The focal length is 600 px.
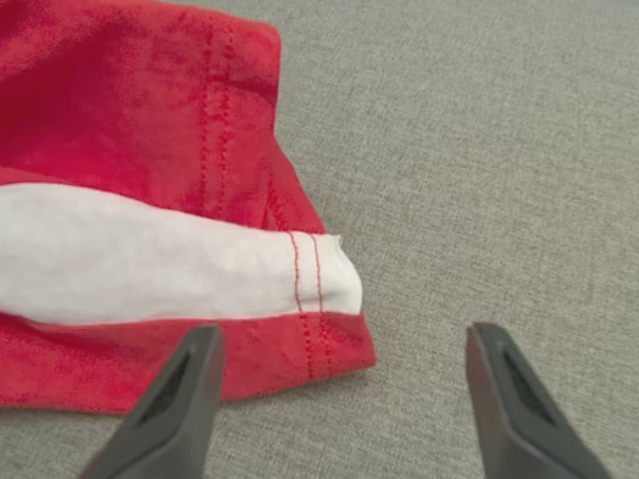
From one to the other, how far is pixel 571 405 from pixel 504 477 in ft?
0.313

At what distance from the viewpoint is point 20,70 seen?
5.73 inches

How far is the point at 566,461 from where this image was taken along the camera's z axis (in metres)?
0.074

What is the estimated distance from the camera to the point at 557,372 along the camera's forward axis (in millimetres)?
171

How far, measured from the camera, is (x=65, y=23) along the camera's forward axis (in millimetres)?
142

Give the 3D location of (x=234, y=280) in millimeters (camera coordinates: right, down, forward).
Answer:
(-20, 10, 146)

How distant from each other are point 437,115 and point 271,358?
138mm

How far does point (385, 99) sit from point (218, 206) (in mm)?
116

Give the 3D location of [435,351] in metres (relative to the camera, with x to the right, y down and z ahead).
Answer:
(0.034, 0.033, 0.174)

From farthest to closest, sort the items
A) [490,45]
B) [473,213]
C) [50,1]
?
[490,45]
[473,213]
[50,1]

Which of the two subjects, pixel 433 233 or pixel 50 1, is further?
pixel 433 233

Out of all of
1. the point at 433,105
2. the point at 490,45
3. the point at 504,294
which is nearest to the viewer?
the point at 504,294

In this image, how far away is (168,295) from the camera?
146 millimetres

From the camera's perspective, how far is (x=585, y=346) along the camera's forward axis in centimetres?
17.7

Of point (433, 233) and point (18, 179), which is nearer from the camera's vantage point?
point (18, 179)

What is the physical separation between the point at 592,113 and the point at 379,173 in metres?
0.102

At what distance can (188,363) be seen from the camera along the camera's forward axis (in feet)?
0.305

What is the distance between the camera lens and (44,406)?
0.153 meters

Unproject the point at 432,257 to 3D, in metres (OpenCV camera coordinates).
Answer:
(0.037, 0.006, 0.196)

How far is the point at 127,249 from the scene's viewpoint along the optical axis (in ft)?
0.481

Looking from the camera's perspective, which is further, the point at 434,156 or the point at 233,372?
the point at 434,156

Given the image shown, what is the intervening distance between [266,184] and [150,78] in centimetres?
3.8

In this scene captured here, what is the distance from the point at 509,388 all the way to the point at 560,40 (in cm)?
25.2
